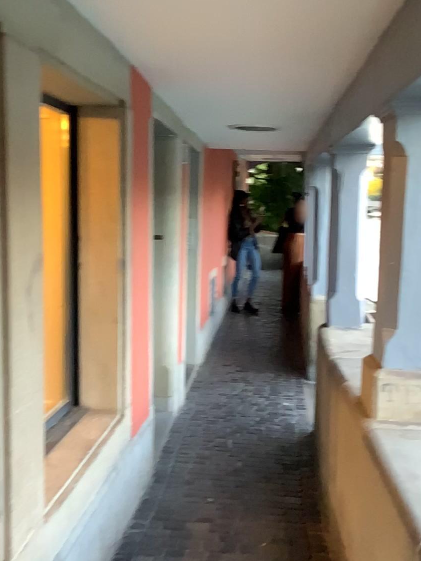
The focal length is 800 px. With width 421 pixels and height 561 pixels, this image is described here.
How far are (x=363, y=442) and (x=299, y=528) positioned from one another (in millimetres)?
997

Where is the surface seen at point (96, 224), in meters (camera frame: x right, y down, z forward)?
(-0.51, -0.25, 3.60)

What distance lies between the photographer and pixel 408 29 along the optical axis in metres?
2.33

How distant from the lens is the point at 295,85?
4.19 meters

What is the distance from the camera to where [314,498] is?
13.2ft

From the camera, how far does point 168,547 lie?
131 inches

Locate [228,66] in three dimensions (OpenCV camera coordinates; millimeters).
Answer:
(81, -974, 3689)

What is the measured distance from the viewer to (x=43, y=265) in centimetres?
326

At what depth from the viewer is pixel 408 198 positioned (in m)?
2.84

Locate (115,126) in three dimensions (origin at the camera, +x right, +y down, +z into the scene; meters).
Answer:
(-0.43, -0.70, 3.65)

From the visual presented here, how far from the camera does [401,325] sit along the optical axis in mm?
2908

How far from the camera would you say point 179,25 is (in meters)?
2.87

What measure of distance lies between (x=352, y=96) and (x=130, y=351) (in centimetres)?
176

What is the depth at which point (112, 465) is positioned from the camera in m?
3.27
